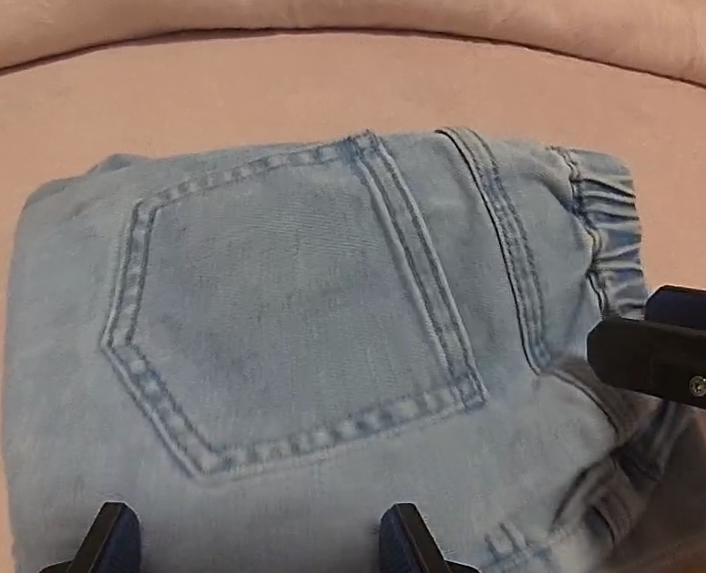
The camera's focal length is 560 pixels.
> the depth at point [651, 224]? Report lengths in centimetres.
28.7 cm.
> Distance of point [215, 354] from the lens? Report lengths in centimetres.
14.9 cm.
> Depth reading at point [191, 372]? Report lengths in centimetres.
14.5 cm.
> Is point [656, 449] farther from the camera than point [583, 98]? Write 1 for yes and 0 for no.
0
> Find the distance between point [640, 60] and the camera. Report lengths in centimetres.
45.4 cm.
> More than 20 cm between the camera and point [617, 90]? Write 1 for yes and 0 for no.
1
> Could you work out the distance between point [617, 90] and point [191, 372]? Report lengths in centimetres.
42.0 cm.
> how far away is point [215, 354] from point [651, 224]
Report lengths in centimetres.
25.5 cm.
